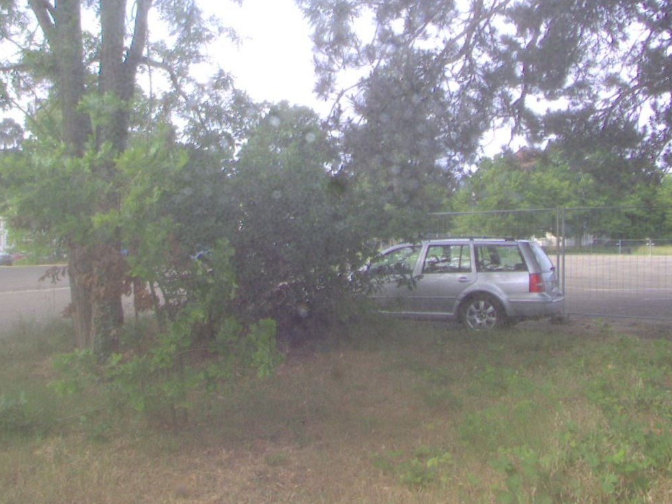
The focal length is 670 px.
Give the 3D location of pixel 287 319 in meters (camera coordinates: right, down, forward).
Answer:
(-0.61, 0.80, 8.29)

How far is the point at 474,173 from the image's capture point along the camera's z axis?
930 centimetres

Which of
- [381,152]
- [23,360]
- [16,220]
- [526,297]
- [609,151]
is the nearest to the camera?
[16,220]

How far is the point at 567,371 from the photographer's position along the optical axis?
638cm

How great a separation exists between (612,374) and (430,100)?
3.77 meters

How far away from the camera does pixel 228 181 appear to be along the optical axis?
6859mm

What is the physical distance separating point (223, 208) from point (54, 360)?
7.70 ft

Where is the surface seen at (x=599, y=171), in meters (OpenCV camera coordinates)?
(4.38, -1.30, 11.59)

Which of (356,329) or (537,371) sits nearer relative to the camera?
(537,371)

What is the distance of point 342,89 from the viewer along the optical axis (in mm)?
6753

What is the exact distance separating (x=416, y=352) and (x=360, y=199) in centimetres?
231

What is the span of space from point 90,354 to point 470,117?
5.15 m

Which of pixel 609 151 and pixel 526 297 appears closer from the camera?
pixel 526 297

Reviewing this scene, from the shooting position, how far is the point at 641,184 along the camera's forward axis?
11.0 meters

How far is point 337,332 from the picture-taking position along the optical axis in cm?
832

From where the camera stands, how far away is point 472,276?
10314mm

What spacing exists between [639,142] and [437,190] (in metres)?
7.58

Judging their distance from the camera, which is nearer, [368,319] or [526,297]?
[368,319]

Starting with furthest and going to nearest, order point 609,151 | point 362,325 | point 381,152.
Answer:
point 609,151
point 362,325
point 381,152

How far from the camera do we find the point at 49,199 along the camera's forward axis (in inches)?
139

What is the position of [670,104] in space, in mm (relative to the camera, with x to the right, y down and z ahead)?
(5530, -2362, 11625)

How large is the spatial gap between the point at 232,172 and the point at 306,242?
119 centimetres

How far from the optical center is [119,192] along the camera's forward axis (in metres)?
3.92
